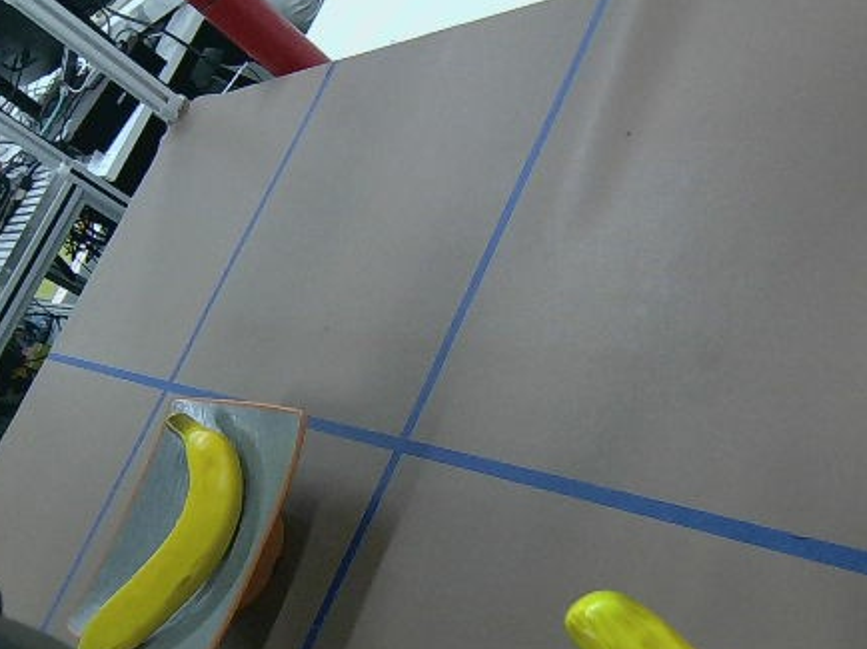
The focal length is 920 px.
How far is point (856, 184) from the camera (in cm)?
48.3
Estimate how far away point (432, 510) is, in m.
0.597
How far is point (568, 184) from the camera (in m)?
0.646
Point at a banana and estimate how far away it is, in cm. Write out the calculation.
Position in the image: (184, 562)
Endpoints: (133, 648), (218, 432)
Size in pixels = sqrt((218 - 133)^2 + (648 - 432)^2) = 232 px
Actual size: about 16.6 cm
Depth = focal length * actual size / size in pixels = 920 * 16.6 / 232 = 65.8 cm
